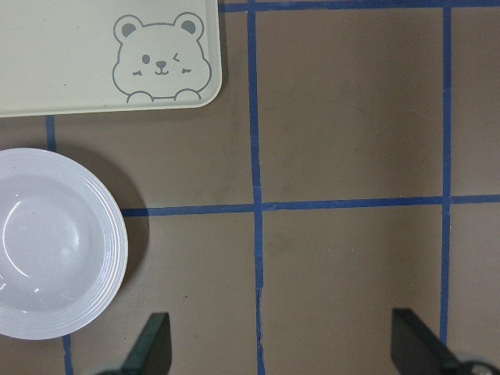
<question>How far up or down in the gripper frame must the TCP shift to be aligned with the tray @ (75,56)?</question>
<answer>18.2 centimeters up</answer>
<question>How far do I shift left or right to line up with the tray?</question>
<answer>22.1 centimeters left</answer>
<question>How far are you from the round plate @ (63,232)? Measure from the fingertips.</question>
<answer>37.6 centimeters</answer>
<question>tcp to the tray along the approach axis, how far</question>
<answer>28.9 centimeters</answer>
